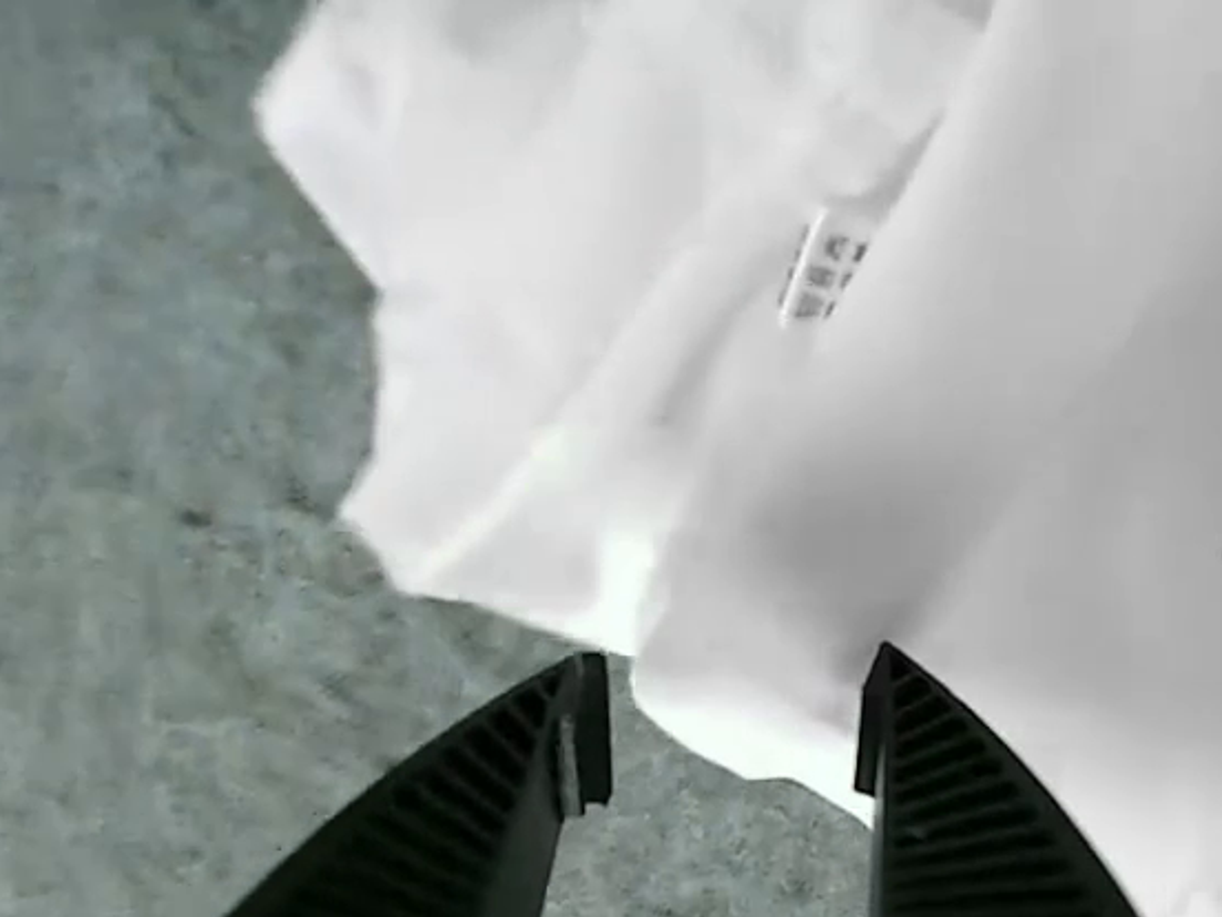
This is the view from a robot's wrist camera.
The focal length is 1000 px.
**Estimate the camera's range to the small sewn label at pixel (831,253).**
145mm

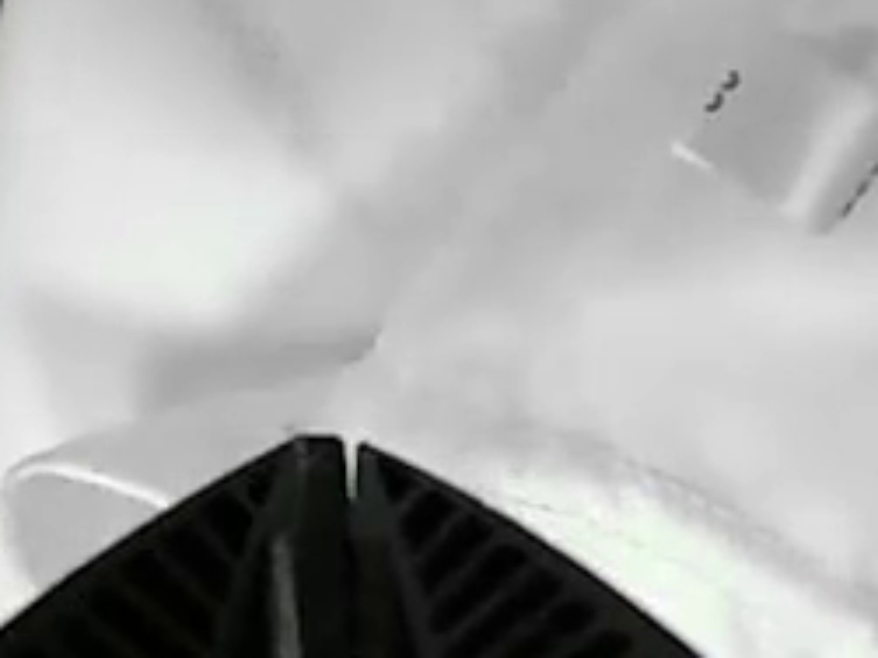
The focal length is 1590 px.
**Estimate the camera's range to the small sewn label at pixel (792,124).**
160mm

